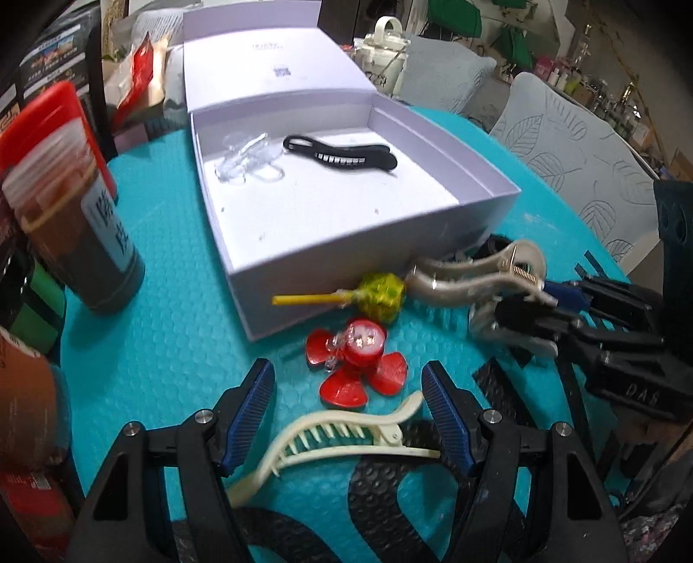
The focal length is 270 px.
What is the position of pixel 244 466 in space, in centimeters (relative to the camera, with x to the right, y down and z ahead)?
(-4.8, 8.3, 10.1)

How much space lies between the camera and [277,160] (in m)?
0.230

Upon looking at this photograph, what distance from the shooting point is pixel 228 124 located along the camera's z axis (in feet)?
0.695

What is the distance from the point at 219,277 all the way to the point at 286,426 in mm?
98

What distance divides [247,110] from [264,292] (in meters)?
0.220

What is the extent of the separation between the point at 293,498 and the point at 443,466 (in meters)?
0.078

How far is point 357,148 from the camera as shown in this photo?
0.732 feet

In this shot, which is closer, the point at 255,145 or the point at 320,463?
the point at 320,463

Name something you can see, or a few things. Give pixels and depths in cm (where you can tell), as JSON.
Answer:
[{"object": "clear clip", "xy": [249, 156]}, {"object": "yellow-green lollipop", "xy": [368, 295], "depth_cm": 13.6}, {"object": "red-capped canister", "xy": [65, 195]}, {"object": "black clip", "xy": [342, 154], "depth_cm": 22.2}]

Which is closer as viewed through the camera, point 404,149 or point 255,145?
point 255,145

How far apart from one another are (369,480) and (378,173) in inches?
9.66

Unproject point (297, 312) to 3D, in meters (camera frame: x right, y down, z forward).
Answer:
(-0.025, 0.010, 0.137)

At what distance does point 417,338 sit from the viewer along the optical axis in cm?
15.1

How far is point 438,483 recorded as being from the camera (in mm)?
106

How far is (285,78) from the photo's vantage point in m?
0.219

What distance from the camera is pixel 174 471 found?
0.091 meters

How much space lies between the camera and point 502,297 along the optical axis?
0.130 meters

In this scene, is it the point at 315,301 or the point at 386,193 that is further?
the point at 386,193
